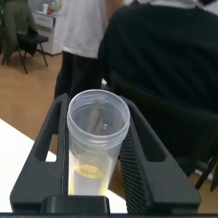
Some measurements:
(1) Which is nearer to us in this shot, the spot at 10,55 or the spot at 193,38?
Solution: spot at 193,38
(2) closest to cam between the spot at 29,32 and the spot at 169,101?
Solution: spot at 169,101
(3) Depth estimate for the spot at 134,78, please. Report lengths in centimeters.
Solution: 75.4
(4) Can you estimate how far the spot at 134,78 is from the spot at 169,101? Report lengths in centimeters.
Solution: 15.4
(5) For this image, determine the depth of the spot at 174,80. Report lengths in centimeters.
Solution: 69.9
